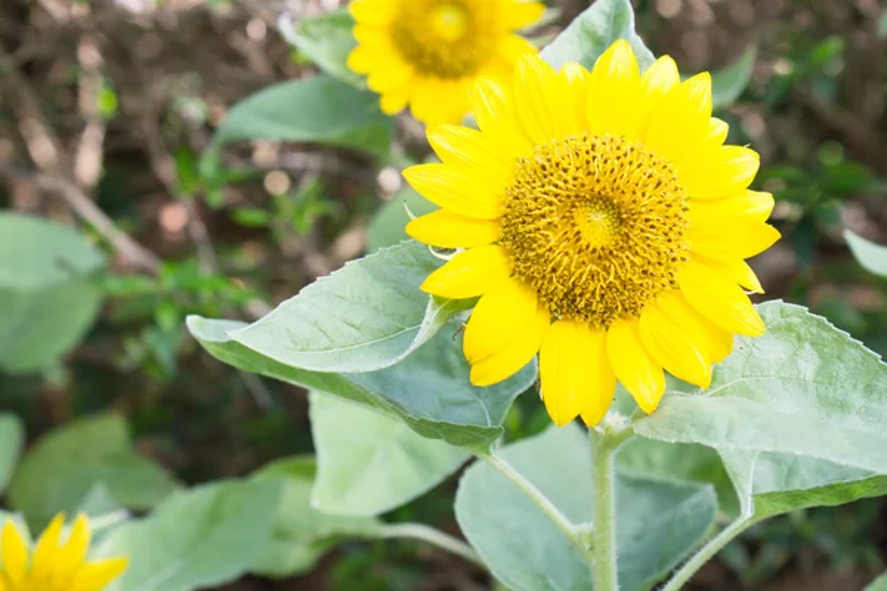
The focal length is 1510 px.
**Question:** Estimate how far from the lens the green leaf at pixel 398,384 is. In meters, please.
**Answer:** roughly 0.532 metres

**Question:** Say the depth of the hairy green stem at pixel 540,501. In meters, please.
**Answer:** roughly 0.547 metres

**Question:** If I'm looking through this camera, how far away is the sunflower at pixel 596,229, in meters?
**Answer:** roughly 0.505 metres

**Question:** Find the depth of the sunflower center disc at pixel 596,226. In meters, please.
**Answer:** roughly 0.505 metres

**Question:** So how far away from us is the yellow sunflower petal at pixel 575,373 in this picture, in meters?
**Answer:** roughly 0.485 metres

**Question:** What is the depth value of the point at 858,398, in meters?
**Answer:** roughly 0.483 metres

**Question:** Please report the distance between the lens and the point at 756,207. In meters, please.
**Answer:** roughly 0.490 metres

